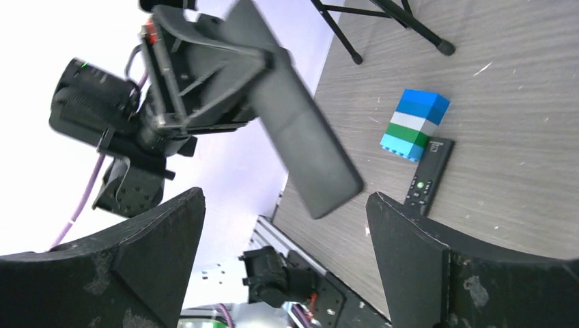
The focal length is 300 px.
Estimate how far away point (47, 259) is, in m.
0.060
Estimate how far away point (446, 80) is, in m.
0.446
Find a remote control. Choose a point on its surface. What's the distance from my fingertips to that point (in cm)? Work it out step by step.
Where the fingertips would meet: at (285, 198), depth ≈ 14.9 cm
Remote control: at (427, 179), depth ≈ 41.3 cm
Forward = object depth - fingertip depth = 41.3 - 14.9 = 26.4 cm
Right of the fingertips ≈ 19.4 cm
Down from the fingertips ≈ 0.3 cm
Distance = √(forward² + right² + down²) = √(26.4² + 19.4² + 0.3²) = 32.8 cm
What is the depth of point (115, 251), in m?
0.075
